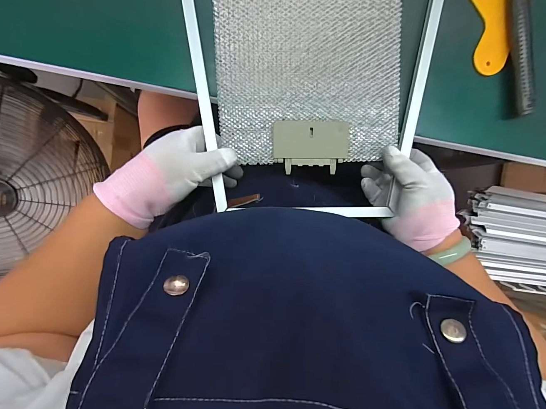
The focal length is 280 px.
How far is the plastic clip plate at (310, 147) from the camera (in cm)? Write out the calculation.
Edge pixels: (272, 147), (349, 147)
True size ≈ 8.8 cm
Size in pixels = 349 − 272 = 77 px
Depth = focal length × true size / size in pixels = 280 × 8.8 / 77 = 32.0 cm
